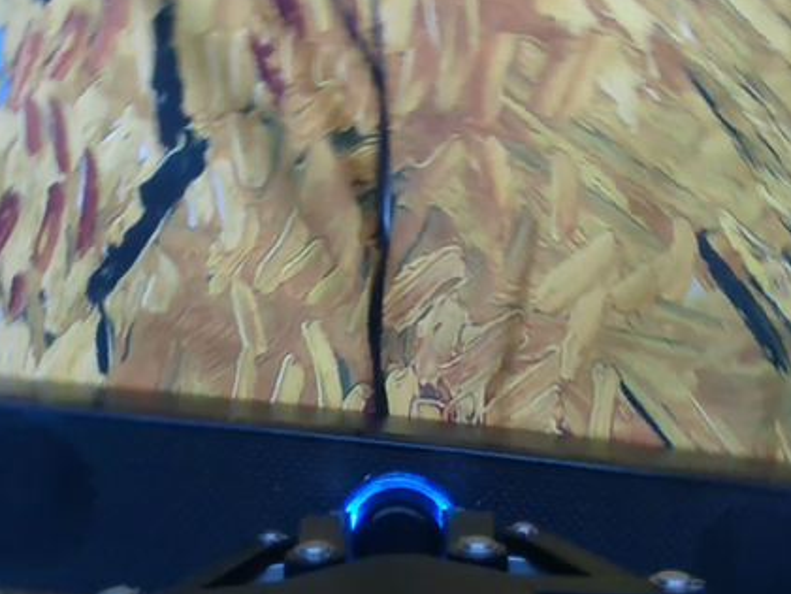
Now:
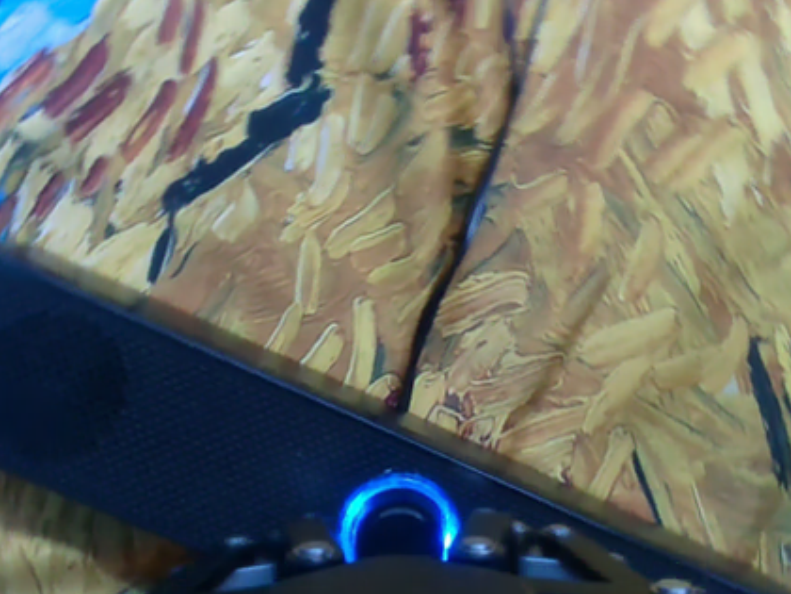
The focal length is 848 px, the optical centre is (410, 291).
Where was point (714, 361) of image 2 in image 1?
[669, 267]
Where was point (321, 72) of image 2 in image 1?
[191, 126]
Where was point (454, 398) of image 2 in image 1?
[429, 387]
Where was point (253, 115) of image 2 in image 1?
[143, 188]
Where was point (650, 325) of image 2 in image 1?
[593, 254]
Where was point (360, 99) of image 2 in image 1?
[237, 137]
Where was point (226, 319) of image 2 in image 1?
[186, 384]
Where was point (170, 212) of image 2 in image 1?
[98, 303]
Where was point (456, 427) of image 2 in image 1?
[440, 414]
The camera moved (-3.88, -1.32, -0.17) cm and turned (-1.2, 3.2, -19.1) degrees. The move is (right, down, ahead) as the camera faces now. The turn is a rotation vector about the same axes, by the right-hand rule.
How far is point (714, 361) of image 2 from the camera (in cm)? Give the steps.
In image 1: (669, 267)
Lens distortion: small
Without the rotation = (669, 267) rotated by (1.2, -3.2, 19.1) degrees = (615, 327)
Parallax in x = 615 - 714 = -99 px
Pixels from centre = 615 - 410 = 205 px
Depth = (focal length * move right - pixels from centre * move ahead) / parallax = (848 * (-3.88) - 205 * (-0.17)) / (-99) = (-3290.24 - (-34.85)) / (-99) = -3255.39 / (-99) = 32.9 cm
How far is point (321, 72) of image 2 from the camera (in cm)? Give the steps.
In image 1: (191, 126)
Lens distortion: small
Without the rotation = (191, 126) rotated by (1.2, -3.2, 19.1) degrees = (210, 33)
Parallax in x = 210 - 321 = -111 px
Pixels from centre = 210 - 410 = -200 px
Depth = (focal length * move right - pixels from centre * move ahead) / parallax = (848 * (-3.88) - (-200) * (-0.17)) / (-111) = (-3290.24 - 34) / (-111) = -3324.24 / (-111) = 29.9 cm
